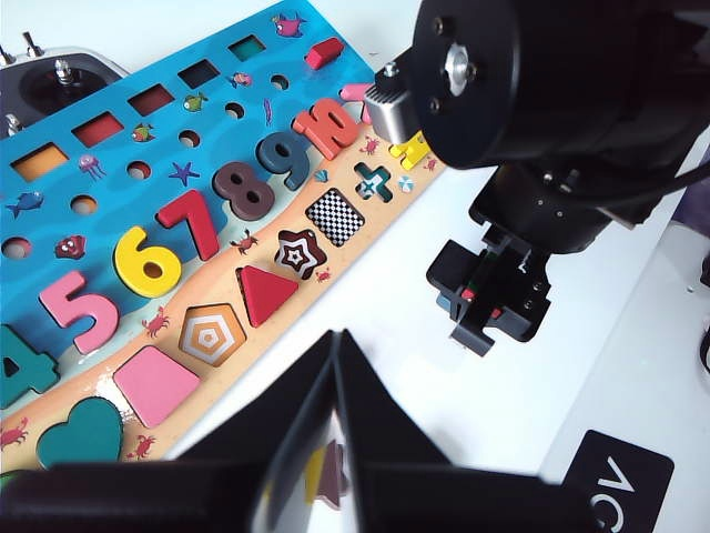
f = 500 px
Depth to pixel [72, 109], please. Close to 30.7 centimetres.
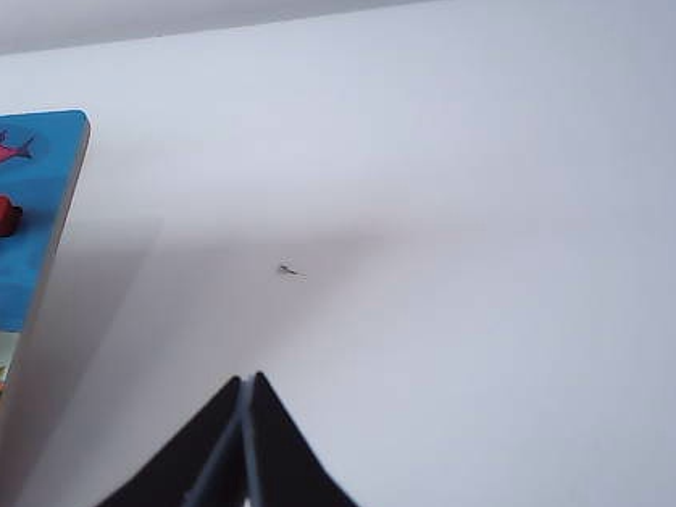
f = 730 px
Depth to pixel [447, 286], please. Close to 29.6 centimetres.
